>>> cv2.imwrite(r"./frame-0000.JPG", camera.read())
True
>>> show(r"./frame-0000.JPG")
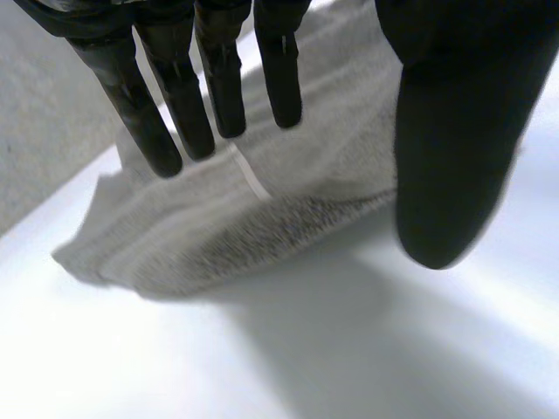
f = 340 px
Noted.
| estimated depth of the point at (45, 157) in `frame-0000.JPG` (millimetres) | 618 |
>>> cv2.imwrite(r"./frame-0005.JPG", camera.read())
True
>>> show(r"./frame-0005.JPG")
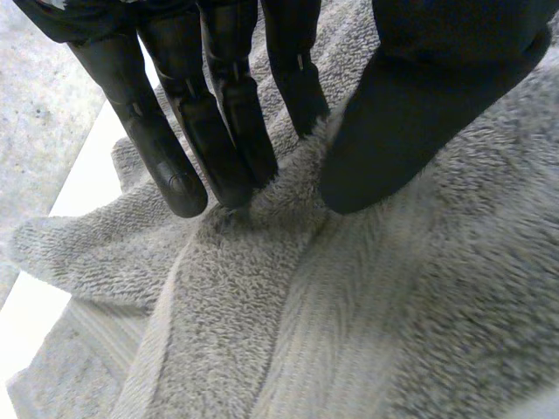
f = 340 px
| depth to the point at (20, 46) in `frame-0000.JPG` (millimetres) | 560 |
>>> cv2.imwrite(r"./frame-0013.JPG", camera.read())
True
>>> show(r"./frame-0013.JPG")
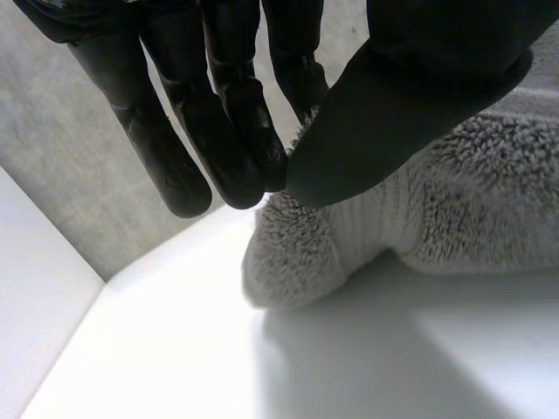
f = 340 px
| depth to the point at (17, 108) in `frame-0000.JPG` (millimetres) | 578 |
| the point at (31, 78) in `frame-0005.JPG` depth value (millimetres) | 545 |
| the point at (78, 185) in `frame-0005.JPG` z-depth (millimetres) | 497 |
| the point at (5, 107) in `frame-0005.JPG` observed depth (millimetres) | 508 |
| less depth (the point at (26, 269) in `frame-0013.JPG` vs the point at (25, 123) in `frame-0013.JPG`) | point at (26, 269) in `frame-0013.JPG` |
